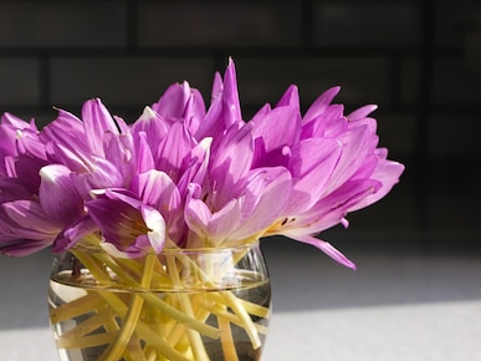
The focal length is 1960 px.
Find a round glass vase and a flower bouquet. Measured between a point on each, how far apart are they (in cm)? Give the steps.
Round glass vase: pixel (160, 335), depth: about 119.0 cm
Flower bouquet: pixel (172, 235), depth: about 116.6 cm
Offset across the image: about 6.0 cm
Depth offset = 119.0 - 116.6 = 2.4 cm
Straight-line distance = sqrt(offset across the image^2 + depth offset^2) = sqrt(6.0^2 + 2.4^2) = 6.5 cm
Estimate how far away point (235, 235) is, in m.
1.18
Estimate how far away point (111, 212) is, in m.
1.14
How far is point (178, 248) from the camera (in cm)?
117.5
